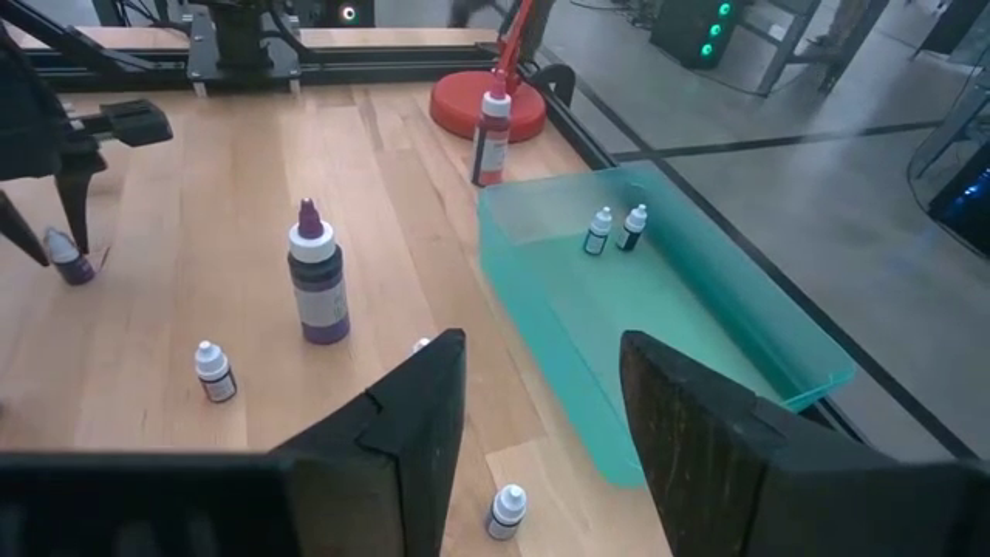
The estimated width of the purple-capped bottle @ (314,249) is 1.2 inches.
The Euclidean distance from the small whitish bottle @ (634,226) to the purple-capped bottle @ (314,249) measures 11.5 inches.
The distance between the camera and the purple-capped bottle @ (314,249) comes out to 12.3 inches.
